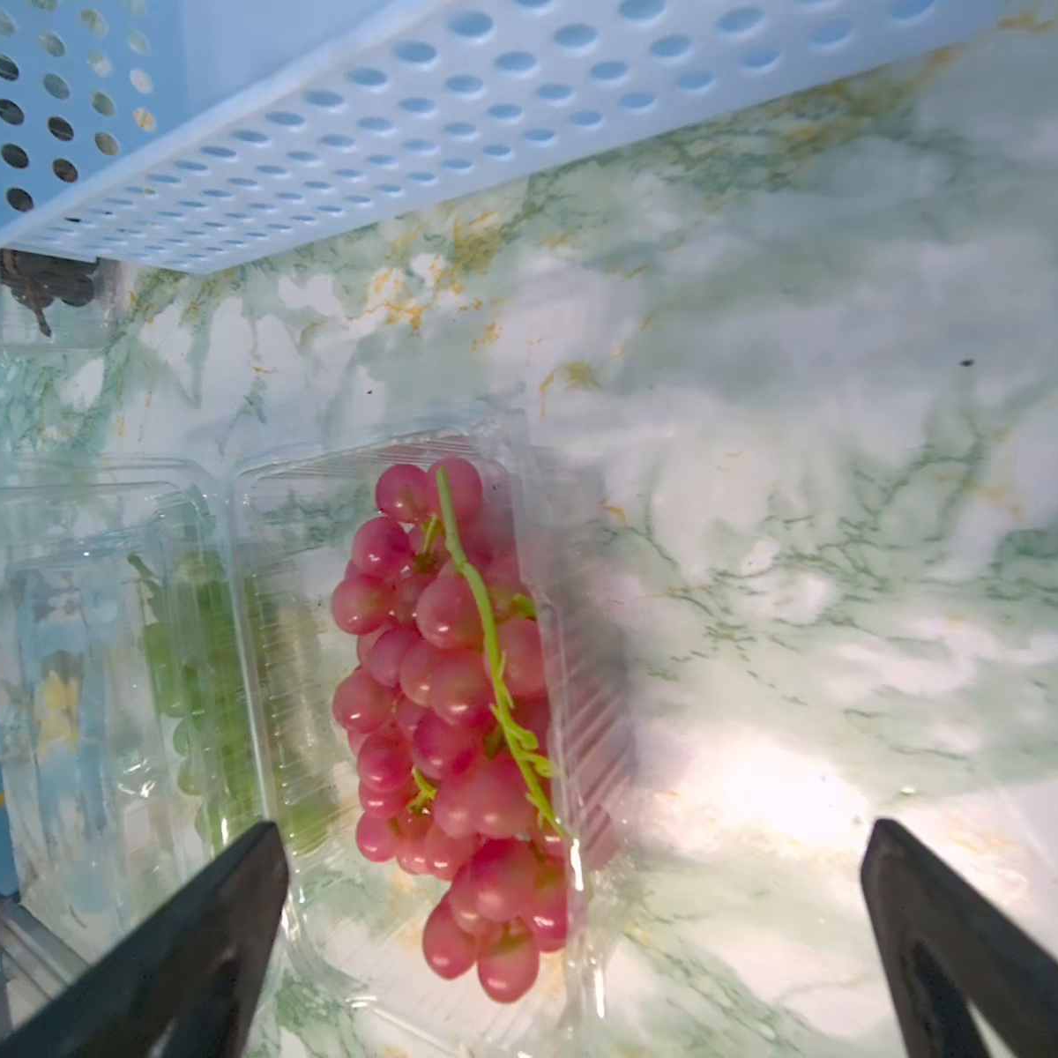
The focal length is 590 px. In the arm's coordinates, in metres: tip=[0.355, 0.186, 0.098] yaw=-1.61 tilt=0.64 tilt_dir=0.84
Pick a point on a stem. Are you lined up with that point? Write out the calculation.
Stem: at (522, 743)
Spot straight below the gripper: (713, 684)
Gap right in the image ≈ -0.034 m
Gap up in the image ≈ -0.005 m
Image right, in the arm's axes = (cos(yaw), sin(yaw)) = (cos(-1.61), sin(-1.61)) = (-0.039, -0.999)
Image up, in the arm's axes = (-sin(yaw), cos(yaw)) = (0.999, -0.039)
Move = gap right · image right + gap up · image up = -0.034 · (-0.039, -0.999) + (-0.005) · (0.999, -0.039) = (-0.004, 0.034) m
Target = tip + move = (0.355, 0.186) + (-0.004, 0.034) = (0.351, 0.220) m
Length of the move = √((-0.004)² + 0.034²) = 0.034 m
Lined up (within 0.02 m)? 0.034 ≥ 0.02, so no
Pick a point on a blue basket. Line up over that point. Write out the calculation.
Blue basket: at (199, 134)
Spot straight below the gripper: (713, 684)
Gap right in the image ≈ -0.108 m
Gap up in the image ≈ 0.136 m
Image right, in the arm's axes = (cos(yaw), sin(yaw)) = (cos(-1.61), sin(-1.61)) = (-0.039, -0.999)
Image up, in the arm's axes = (-sin(yaw), cos(yaw)) = (0.999, -0.039)
Move = gap right · image right + gap up · image up = -0.108 · (-0.039, -0.999) + 0.136 · (0.999, -0.039) = (0.140, 0.103) m
Target = tip + move = (0.355, 0.186) + (0.140, 0.103) = (0.495, 0.289) m
Length of the move = √(0.140² + 0.103²) = 0.174 m
Lined up already (within 0.02 m)? 0.174 ≥ 0.02, so no
